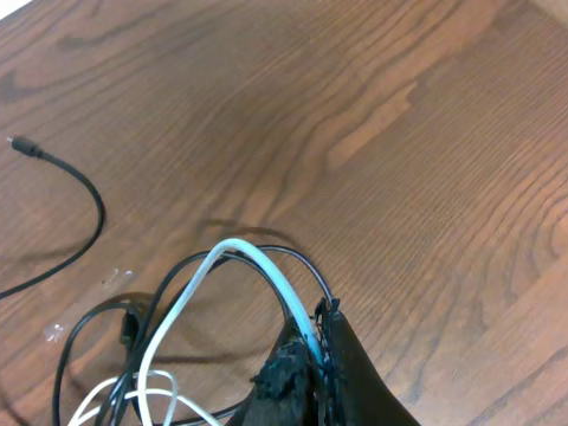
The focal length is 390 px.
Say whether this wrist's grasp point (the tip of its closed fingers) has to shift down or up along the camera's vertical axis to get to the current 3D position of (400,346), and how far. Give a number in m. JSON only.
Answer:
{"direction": "down", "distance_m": 0.072}

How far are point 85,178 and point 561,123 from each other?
1.457 feet

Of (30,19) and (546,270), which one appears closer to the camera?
(546,270)

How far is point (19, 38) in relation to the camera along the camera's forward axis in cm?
41.0

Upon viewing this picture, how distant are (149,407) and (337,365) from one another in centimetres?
28.7

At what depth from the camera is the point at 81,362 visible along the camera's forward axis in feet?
1.034

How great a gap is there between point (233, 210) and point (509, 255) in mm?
239

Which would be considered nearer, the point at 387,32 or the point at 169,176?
the point at 169,176

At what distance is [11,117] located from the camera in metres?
0.384

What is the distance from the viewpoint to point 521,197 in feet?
1.069

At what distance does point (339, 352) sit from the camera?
73mm

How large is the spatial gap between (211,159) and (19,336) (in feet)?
0.703

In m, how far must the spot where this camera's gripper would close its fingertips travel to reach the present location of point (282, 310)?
0.225

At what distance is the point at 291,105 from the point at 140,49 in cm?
16.9

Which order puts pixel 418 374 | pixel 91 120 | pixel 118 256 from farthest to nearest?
pixel 91 120
pixel 118 256
pixel 418 374

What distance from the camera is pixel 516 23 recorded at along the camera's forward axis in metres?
0.376

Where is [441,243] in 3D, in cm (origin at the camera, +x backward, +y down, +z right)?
(-32.0, 2.6, 13.5)

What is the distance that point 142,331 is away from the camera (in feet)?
1.042

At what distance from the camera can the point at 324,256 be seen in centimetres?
32.4

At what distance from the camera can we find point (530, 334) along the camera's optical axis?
295 millimetres

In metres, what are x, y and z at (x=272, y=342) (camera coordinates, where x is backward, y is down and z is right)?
(-0.309, 0.104, -0.008)

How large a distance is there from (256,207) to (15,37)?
31.7 cm

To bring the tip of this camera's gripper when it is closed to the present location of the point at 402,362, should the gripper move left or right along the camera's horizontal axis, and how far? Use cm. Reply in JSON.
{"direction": "right", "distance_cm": 8.8}

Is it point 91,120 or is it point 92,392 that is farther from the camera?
point 91,120

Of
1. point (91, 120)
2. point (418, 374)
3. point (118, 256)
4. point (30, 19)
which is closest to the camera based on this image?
point (418, 374)

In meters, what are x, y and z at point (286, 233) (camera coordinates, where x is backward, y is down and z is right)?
(-0.332, 0.018, 0.003)

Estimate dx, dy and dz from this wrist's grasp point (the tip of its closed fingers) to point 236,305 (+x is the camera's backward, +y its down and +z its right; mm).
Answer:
(-224, 42, -44)
